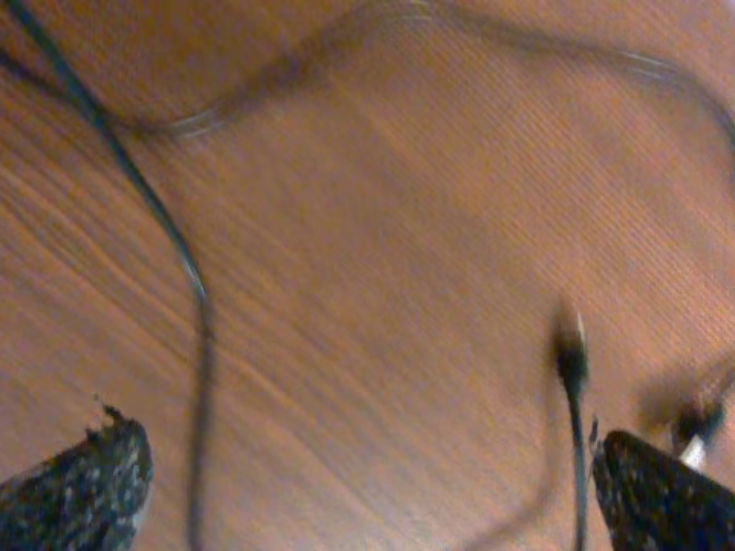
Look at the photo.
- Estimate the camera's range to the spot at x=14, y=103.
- 15.5 centimeters
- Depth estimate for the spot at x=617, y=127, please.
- 19.1 centimeters
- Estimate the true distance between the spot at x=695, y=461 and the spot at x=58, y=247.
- 24.4 centimeters
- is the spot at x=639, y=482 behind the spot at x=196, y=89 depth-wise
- No
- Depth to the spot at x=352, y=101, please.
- 17.4 centimeters
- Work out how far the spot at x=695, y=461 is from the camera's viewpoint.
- 19.2 centimeters
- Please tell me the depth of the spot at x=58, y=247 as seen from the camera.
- 15.6 centimeters
